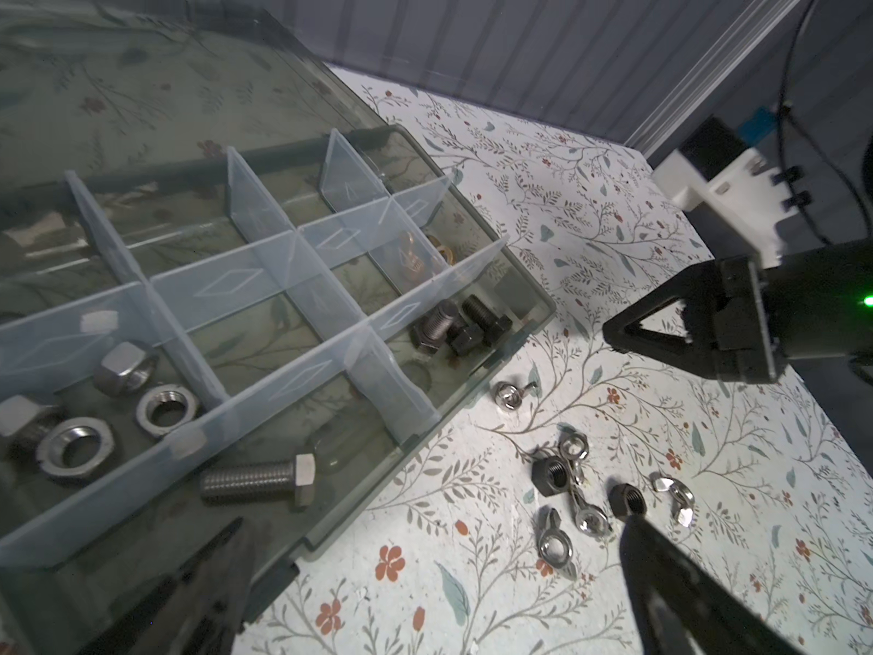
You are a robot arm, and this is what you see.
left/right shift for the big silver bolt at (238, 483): 3.6 inches to the left
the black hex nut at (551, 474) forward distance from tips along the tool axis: 5.0 inches
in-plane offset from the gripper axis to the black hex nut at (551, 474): 3.2 inches to the right, then 4.7 inches down
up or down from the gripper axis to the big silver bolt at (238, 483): down
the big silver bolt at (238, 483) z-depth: 6.7 inches
